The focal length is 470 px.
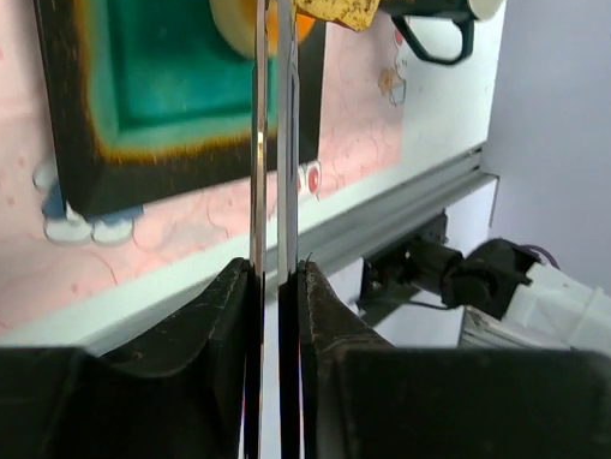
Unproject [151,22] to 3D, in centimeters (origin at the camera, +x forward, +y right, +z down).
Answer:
(26.5, -8.8, -11.9)

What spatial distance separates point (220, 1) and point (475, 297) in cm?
41.0

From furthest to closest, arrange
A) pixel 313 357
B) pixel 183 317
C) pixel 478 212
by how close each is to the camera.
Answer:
pixel 478 212
pixel 183 317
pixel 313 357

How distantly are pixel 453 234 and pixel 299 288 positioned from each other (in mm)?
657

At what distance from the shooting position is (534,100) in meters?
0.735

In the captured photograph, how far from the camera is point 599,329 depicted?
466mm

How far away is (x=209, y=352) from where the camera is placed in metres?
0.079

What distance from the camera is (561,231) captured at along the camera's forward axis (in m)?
0.778

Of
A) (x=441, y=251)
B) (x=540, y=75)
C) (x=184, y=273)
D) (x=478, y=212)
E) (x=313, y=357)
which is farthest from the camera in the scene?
(x=478, y=212)

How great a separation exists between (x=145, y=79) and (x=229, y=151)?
7.7 centimetres

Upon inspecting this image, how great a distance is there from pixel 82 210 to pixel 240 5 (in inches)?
5.91

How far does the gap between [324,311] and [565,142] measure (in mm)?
758

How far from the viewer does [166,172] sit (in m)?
0.291

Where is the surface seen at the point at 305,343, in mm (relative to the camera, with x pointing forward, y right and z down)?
(83, 0, 20)

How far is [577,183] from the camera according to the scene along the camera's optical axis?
0.737m

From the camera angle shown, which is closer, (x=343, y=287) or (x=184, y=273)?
(x=184, y=273)

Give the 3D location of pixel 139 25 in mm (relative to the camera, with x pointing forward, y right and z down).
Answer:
(260, -94, -115)

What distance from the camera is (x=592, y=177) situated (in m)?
0.722

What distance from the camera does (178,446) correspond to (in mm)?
61

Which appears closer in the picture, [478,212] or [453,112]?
[453,112]

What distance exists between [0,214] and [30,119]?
52 millimetres

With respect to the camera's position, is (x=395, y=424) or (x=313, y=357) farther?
(x=313, y=357)

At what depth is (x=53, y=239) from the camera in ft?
0.873
